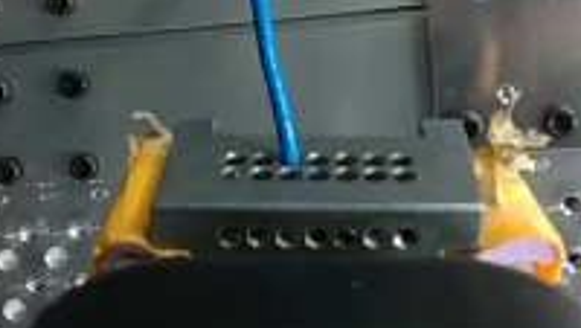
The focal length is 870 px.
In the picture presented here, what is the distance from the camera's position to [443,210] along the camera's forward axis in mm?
108

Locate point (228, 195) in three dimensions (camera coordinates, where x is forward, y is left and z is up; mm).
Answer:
(111, 8, -4)

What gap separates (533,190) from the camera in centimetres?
29.6

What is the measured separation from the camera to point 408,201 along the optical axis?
109 mm

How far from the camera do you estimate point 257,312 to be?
8.1 cm

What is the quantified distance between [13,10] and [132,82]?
2.03 inches

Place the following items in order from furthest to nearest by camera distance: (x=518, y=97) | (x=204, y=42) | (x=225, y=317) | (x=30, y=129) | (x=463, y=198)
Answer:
(x=30, y=129) → (x=204, y=42) → (x=518, y=97) → (x=463, y=198) → (x=225, y=317)

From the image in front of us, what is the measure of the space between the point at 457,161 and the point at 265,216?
0.090 ft

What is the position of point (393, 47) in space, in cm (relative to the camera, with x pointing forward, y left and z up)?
(29.5, -3.5, 4.0)

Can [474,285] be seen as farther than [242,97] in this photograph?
No

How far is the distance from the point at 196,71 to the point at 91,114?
0.044 metres

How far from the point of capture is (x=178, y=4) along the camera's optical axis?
30.7cm

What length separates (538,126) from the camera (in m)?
0.287

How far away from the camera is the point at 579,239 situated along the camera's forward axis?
0.973ft

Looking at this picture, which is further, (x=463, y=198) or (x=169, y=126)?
(x=169, y=126)

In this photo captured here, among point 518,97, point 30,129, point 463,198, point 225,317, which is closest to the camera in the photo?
point 225,317

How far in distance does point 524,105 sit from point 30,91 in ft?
0.586

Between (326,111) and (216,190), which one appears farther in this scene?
(326,111)

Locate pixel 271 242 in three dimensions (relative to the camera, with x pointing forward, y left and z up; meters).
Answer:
(0.111, 0.002, -0.010)

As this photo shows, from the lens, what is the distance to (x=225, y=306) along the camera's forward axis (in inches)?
3.22

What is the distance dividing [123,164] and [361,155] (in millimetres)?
218

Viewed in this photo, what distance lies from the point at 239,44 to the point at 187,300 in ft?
0.754

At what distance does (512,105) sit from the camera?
0.943ft
